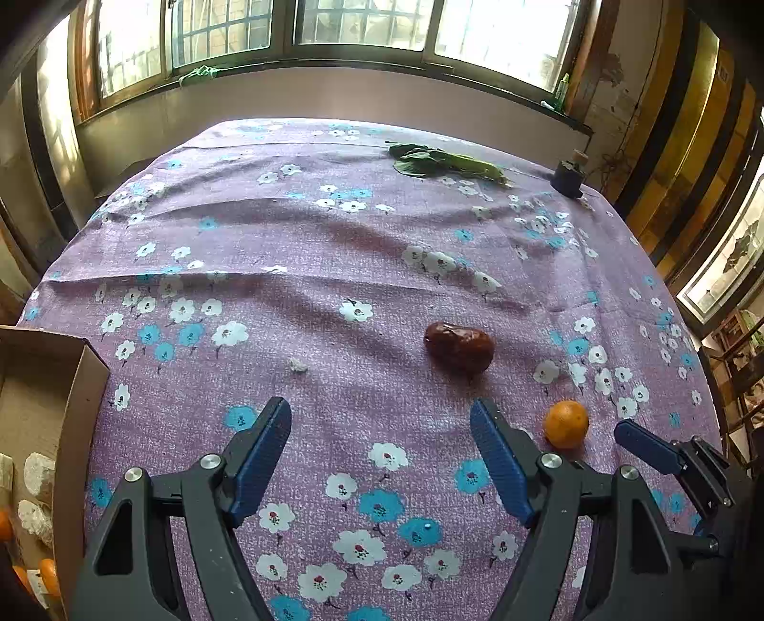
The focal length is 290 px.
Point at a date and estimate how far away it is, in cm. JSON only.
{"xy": [460, 347], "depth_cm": 17.8}
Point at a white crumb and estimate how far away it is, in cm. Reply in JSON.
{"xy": [299, 364], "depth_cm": 18.0}
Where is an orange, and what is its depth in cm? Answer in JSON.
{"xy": [566, 424], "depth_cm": 15.4}
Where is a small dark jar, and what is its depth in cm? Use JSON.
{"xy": [567, 178], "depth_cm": 41.7}
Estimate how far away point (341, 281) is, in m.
0.219
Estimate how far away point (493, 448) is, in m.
0.090
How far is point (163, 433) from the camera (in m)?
0.140
